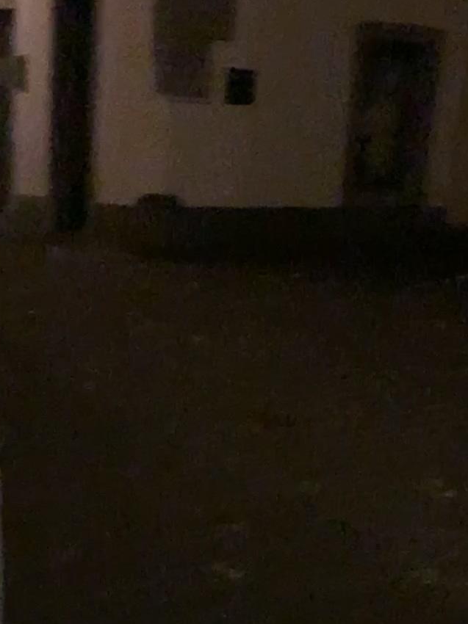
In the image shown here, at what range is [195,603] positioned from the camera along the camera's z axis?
2921 mm

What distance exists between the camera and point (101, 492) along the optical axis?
3.67 m

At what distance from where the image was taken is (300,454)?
4.23 meters

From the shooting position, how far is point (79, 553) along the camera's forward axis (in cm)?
316

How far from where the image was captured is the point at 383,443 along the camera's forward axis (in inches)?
174
